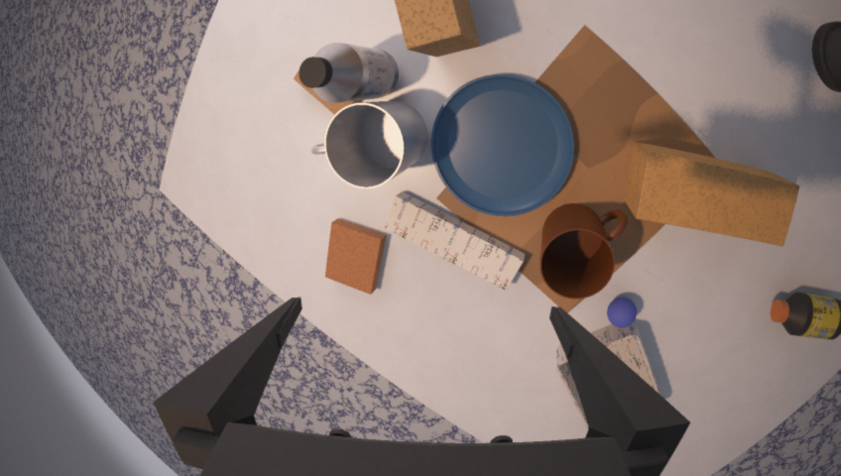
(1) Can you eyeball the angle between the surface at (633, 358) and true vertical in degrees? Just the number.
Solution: 90
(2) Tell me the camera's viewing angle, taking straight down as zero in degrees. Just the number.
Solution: 27
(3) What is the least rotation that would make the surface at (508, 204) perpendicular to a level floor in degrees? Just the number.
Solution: 62
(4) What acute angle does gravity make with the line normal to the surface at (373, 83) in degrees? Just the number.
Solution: 90
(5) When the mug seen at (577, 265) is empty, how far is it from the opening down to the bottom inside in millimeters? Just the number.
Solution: 91
